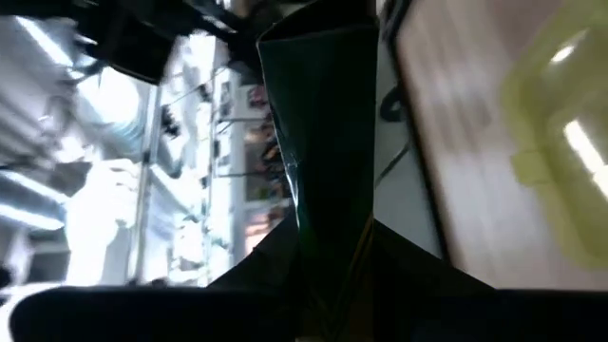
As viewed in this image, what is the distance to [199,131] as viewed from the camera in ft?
13.23

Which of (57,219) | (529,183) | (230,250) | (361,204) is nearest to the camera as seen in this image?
(361,204)

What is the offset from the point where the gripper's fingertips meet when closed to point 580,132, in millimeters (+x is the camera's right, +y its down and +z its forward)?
(256, -59, 185)

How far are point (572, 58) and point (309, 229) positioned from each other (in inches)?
14.38

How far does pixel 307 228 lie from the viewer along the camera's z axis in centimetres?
7.4

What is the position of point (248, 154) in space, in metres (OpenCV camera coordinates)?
(-0.767, -0.256, 4.095)

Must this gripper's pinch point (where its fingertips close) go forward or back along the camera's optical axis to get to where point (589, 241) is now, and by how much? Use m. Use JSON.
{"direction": "forward", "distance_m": 0.185}

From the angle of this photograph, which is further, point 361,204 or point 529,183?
point 529,183

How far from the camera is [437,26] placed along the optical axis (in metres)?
0.54

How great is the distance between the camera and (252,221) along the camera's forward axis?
3.94 m

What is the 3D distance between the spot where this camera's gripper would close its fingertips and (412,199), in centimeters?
61.1

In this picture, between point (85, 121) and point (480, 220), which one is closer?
point (480, 220)

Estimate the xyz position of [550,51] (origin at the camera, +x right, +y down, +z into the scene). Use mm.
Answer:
(257, -128, 320)

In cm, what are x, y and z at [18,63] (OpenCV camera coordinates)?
(-228.7, -87.9, 242.5)

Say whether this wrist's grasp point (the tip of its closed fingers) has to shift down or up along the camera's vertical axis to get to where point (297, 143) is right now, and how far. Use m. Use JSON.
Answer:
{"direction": "up", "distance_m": 0.026}

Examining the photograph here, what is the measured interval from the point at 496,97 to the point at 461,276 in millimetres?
424

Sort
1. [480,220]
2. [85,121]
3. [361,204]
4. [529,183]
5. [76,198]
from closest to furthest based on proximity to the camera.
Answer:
[361,204]
[529,183]
[480,220]
[76,198]
[85,121]

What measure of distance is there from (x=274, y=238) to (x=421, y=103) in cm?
60.4

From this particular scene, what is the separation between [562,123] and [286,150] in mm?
363

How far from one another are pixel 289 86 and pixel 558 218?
15.04 inches

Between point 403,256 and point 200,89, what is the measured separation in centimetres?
445.5

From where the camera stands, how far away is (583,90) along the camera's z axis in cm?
28.9

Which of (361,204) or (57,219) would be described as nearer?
(361,204)

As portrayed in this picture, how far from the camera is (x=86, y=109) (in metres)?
2.92

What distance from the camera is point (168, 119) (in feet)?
12.16

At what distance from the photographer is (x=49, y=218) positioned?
224.3cm

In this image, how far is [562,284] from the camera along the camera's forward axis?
0.33 meters
